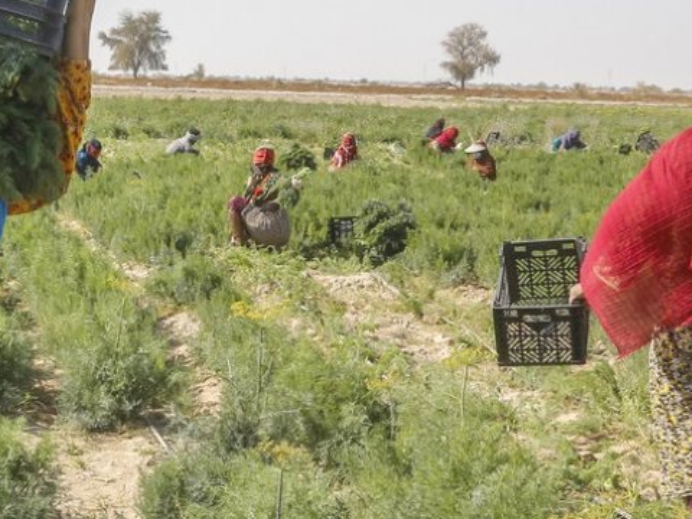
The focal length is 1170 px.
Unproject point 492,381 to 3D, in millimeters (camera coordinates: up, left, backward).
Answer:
(-613, -734, -5936)

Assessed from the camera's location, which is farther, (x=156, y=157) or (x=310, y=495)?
(x=156, y=157)

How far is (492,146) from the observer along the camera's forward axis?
19639 mm

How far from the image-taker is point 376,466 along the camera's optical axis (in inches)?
170

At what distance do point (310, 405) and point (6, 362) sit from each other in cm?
173

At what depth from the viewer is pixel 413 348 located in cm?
677

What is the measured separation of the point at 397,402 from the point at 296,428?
0.56 m

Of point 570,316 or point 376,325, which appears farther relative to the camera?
point 376,325

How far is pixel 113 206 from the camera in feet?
34.6

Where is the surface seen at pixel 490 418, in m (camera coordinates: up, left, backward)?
(-0.70, -0.63, -5.15)

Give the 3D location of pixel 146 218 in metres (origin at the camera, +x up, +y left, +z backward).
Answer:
(0.35, 1.69, -9.83)

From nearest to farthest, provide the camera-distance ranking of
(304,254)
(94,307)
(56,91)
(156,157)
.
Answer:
1. (56,91)
2. (94,307)
3. (304,254)
4. (156,157)

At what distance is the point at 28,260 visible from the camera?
841 centimetres

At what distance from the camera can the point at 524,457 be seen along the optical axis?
416cm

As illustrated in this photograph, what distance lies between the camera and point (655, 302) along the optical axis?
3865 mm

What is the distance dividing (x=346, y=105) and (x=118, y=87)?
1978cm

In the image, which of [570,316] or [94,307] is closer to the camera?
[570,316]

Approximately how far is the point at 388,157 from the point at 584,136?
8.78 metres

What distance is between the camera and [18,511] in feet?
13.2

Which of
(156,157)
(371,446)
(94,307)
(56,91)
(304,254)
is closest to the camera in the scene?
(56,91)

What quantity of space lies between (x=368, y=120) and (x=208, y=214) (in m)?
18.8

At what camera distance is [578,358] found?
16.4ft

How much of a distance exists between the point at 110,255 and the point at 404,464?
208 inches
